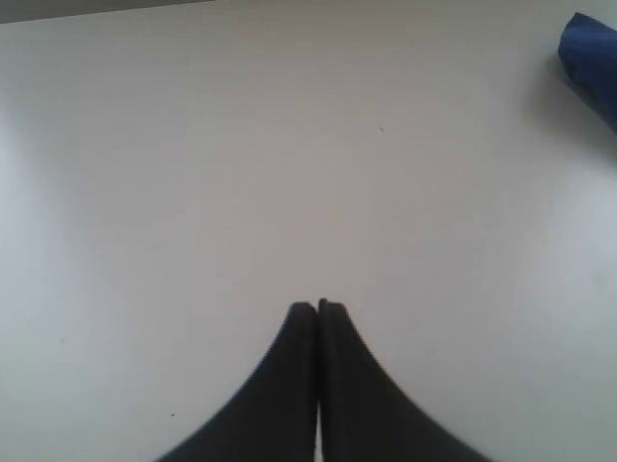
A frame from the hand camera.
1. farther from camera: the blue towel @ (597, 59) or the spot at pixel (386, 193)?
The blue towel @ (597, 59) is farther.
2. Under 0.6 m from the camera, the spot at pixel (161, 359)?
yes
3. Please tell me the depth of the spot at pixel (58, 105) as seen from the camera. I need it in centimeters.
Estimated at 48.1 cm.
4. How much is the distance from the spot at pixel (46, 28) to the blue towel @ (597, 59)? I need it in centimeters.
Roughly 63.0 cm in a straight line.
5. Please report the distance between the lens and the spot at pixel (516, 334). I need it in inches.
The spot at pixel (516, 334) sits about 10.6 in away.
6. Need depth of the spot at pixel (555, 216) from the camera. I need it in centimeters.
Looks like 33.1 cm.
